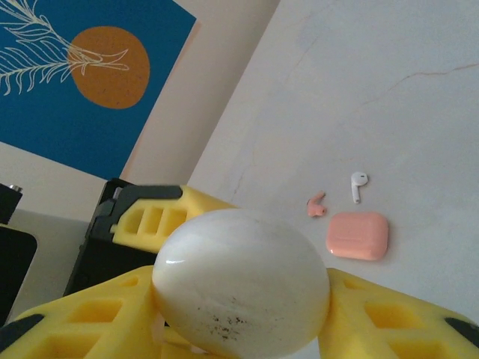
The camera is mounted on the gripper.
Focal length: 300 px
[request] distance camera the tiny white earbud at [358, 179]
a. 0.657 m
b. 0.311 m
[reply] b
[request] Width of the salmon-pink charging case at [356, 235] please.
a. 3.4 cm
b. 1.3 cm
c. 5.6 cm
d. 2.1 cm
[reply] c
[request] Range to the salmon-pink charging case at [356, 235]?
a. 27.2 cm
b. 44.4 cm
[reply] a
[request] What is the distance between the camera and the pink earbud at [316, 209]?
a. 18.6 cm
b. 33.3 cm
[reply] b
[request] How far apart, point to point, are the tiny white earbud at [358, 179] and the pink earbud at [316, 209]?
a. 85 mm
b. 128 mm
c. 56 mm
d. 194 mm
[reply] c
